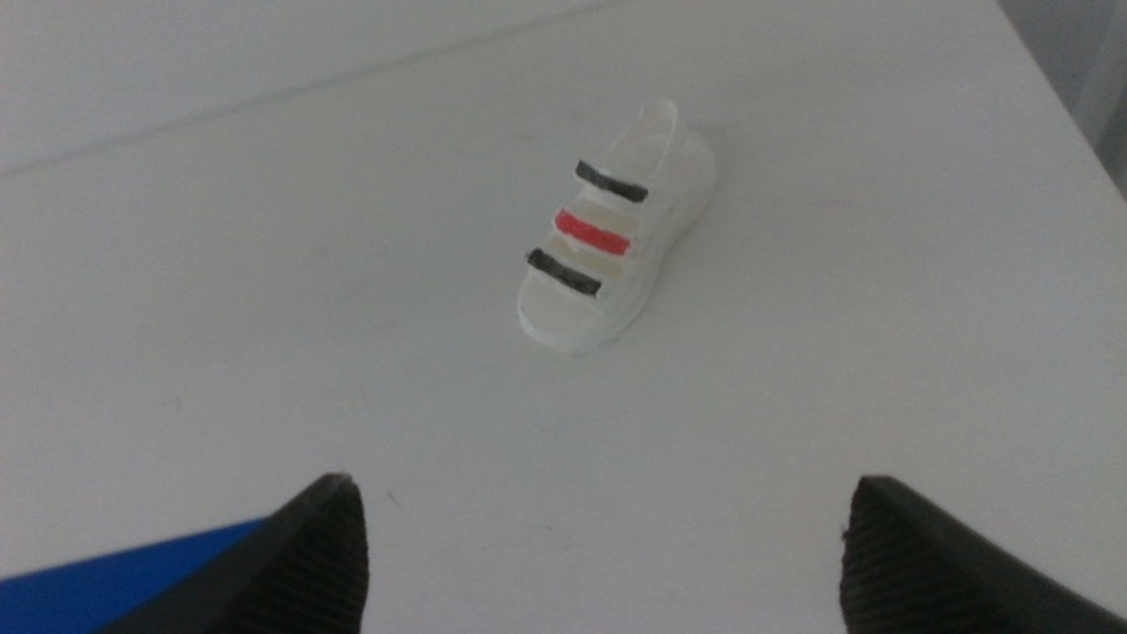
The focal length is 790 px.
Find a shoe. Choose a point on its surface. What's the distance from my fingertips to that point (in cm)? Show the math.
Where the fingertips would meet: at (601, 535), depth ≈ 11.9 cm
Shoe: at (617, 226), depth ≈ 34.8 cm
Ahead = object depth - fingertip depth = 34.8 - 11.9 = 22.9 cm
Right of the fingertips ≈ 2.1 cm
Down from the fingertips ≈ -7.4 cm
Distance = √(ahead² + right² + down²) = √(22.9² + 2.1² + (-7.4)²) = 24.2 cm
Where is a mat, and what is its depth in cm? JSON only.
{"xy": [141, 573], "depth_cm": 36.1}
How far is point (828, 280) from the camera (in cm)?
35.4
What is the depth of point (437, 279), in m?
0.412
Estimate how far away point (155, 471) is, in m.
0.390
